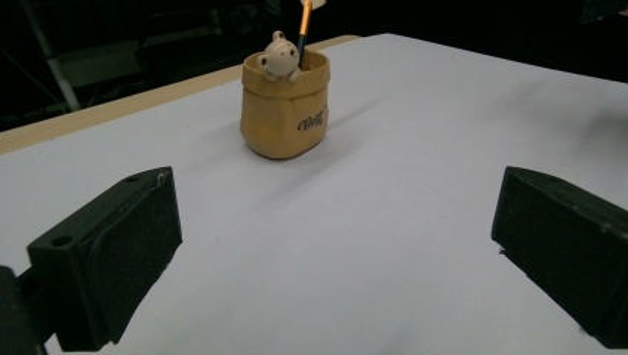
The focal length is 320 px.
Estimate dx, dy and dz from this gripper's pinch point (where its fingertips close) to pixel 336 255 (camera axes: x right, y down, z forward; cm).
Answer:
(0.5, 4.7, 9.2)

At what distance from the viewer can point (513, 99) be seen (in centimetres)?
40.4

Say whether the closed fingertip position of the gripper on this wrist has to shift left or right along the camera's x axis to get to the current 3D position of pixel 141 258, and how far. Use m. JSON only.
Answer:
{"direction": "left", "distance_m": 0.049}

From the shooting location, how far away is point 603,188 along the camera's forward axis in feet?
0.874

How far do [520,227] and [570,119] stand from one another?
15.02 inches

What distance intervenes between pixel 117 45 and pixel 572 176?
1.662 metres

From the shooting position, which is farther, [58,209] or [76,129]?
[76,129]

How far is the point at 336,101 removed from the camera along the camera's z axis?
1.261 feet

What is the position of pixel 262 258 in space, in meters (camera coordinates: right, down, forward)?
(-0.032, 0.050, 0.200)

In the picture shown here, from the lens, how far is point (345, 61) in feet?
1.644

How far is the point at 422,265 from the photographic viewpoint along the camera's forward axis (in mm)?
199

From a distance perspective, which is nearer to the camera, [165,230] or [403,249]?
[165,230]

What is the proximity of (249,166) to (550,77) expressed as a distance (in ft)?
1.532

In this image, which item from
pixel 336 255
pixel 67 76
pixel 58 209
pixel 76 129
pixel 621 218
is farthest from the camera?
pixel 67 76

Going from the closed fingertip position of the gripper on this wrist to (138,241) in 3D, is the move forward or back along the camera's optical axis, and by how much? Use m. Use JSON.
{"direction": "back", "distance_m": 0.040}

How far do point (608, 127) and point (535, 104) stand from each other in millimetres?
75

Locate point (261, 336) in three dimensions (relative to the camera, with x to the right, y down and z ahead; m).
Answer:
(-0.027, 0.080, 0.161)

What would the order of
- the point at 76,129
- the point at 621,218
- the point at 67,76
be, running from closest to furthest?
the point at 621,218 → the point at 76,129 → the point at 67,76

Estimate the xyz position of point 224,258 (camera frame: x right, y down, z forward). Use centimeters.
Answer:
(-5.5, 5.0, 19.9)

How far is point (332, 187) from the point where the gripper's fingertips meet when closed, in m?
0.146

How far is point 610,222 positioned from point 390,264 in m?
0.144

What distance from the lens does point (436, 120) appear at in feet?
1.159

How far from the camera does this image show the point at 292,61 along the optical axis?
9.33 inches

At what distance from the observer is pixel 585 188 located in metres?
0.266

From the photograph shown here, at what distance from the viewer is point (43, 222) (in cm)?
21.6

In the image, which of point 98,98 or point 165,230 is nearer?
point 165,230

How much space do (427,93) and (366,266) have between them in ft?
0.956
